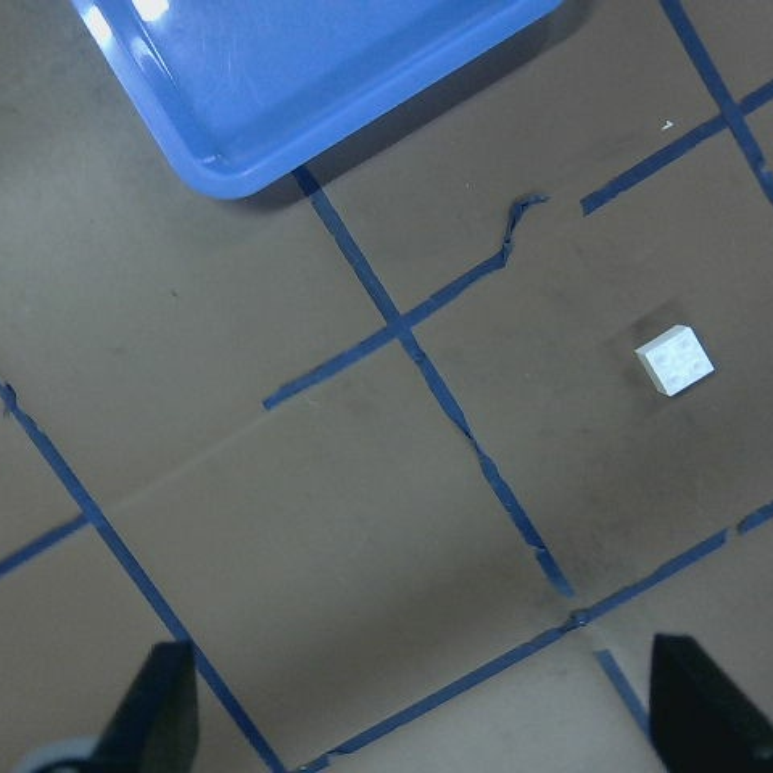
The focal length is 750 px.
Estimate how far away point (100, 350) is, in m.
0.49
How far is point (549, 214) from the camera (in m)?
0.47
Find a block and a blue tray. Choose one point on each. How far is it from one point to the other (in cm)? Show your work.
Block: pixel (673, 358), depth ~ 46.1 cm
Blue tray: pixel (243, 87), depth ~ 45.5 cm
Gap in the image plane ~ 31.1 cm
Depth gap = 46.1 - 45.5 = 0.6 cm
Straight-line distance = sqrt(gap in the image plane**2 + depth gap**2) = sqrt(31.1**2 + 0.6**2) = 31.1 cm
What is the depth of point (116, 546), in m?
0.51
